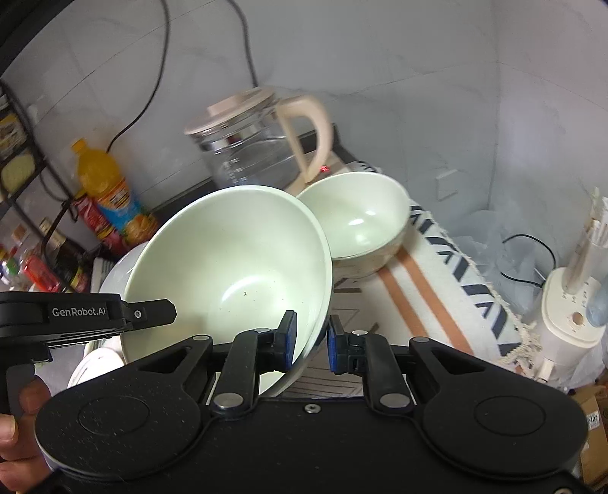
So how far away from us is point (380,111) in this picture?
(A) 183.1 cm (B) 124.9 cm (C) 85.2 cm (D) 58.1 cm
Answer:
D
Report the depth difference of point (106,344) with respect to point (405,341).
(A) 17.7 cm (B) 11.5 cm (C) 7.5 cm (D) 27.3 cm
Answer:
B
In this photo, does point (381,294) lie less than 60 cm from the point the shot was taken from?
(A) No (B) Yes
Answer:
B
Is point (128,112) nearer than 90 cm to the camera or not?
(A) Yes (B) No
Answer:
A
Need depth of point (396,318) from the camera.
(A) 29.1 cm (B) 13.5 cm
Answer:
A
